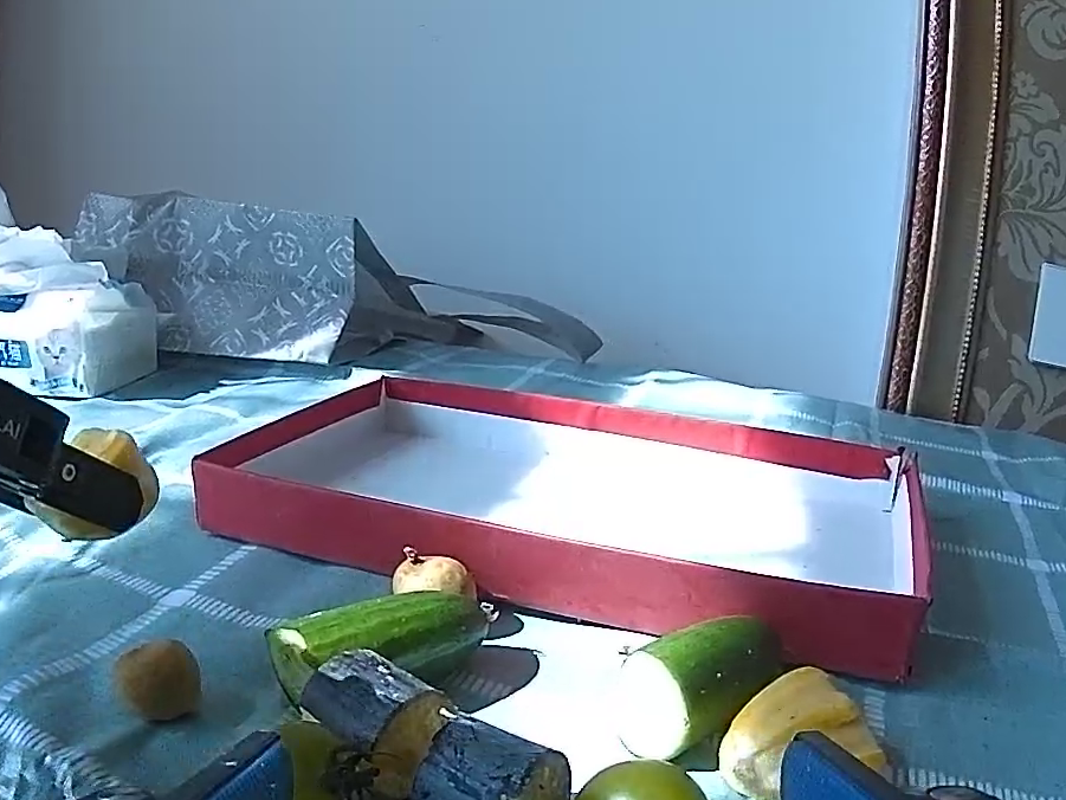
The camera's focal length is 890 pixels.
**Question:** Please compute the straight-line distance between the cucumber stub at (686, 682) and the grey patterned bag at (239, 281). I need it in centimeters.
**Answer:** 54.8 centimeters

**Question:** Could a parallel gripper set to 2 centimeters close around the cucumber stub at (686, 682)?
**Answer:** no

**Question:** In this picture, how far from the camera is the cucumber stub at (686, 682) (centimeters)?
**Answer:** 25.5 centimeters

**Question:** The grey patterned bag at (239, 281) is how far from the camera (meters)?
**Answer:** 0.658 meters

